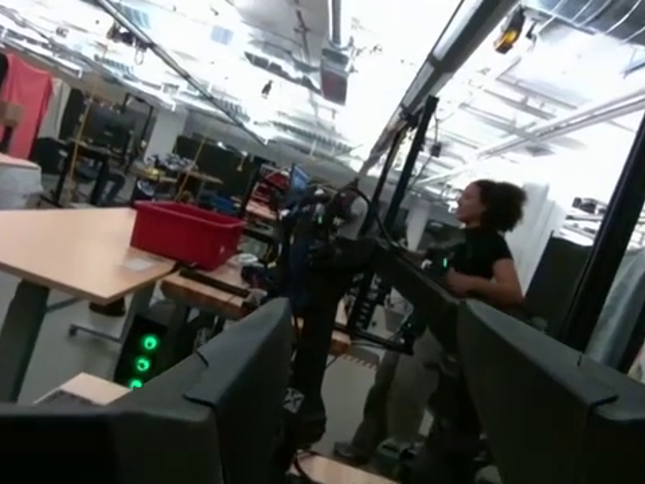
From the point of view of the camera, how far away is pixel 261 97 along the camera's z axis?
5227 mm

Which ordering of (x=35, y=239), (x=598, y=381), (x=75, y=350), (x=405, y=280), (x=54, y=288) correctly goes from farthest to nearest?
1. (x=75, y=350)
2. (x=35, y=239)
3. (x=54, y=288)
4. (x=405, y=280)
5. (x=598, y=381)

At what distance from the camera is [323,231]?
0.70 metres

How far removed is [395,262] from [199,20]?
205.87 inches

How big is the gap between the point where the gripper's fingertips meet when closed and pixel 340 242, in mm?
553

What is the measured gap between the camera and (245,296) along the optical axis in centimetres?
184.8

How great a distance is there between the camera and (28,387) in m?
2.18

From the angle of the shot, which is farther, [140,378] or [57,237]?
[140,378]

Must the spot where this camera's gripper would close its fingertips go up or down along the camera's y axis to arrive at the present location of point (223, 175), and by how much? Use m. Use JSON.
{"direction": "up", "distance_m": 0.751}

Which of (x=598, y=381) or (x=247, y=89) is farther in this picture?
(x=247, y=89)

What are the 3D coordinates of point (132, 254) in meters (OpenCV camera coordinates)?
(-0.834, 0.057, 1.943)

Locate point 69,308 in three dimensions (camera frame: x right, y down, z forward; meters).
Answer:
(-1.845, 0.486, 3.226)

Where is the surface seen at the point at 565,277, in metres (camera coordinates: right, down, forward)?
(1.831, 0.269, 3.191)

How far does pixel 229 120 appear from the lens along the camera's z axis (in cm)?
530.3

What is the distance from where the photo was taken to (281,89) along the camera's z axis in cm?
518.3

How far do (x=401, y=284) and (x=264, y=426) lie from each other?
0.54 metres

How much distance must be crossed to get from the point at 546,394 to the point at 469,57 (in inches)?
103.44

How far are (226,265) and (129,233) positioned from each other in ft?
1.79

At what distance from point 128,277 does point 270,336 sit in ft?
5.49

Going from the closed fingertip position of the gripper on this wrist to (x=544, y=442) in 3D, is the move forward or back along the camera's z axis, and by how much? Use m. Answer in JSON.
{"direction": "back", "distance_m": 0.041}

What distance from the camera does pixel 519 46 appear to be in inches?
129.66

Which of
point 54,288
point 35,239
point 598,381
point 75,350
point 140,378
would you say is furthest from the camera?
point 75,350

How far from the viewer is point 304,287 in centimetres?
69.7

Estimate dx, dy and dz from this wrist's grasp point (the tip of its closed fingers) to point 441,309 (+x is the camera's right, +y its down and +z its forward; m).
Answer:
(0.138, 0.067, 0.442)

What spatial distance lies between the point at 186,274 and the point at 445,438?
5.182ft

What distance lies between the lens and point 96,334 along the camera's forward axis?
2.96 m

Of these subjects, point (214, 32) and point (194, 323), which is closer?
point (194, 323)
